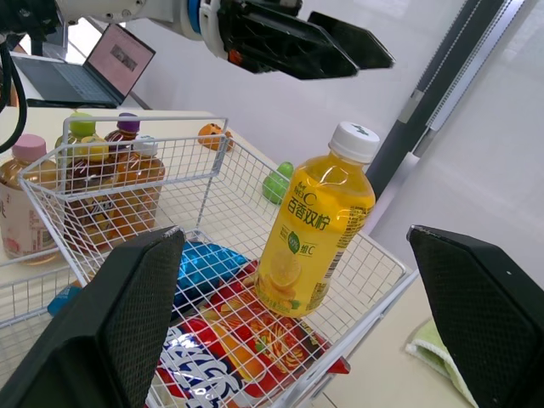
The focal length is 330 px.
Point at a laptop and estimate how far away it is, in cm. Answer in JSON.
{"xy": [100, 82], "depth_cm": 109.1}
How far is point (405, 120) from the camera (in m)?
0.764
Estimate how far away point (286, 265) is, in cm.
24.8
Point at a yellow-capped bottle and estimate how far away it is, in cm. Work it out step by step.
Position in the image: (329, 200)
Opposite edges: (283, 201), (353, 236)
Apparent size = √((353 − 283)² + (236 − 201)²) = 78 px
Physical size ≈ 5.4 cm
Depth = focal length × physical size / apparent size = 330 × 5.4 / 78 = 22.8 cm
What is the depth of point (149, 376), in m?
0.074
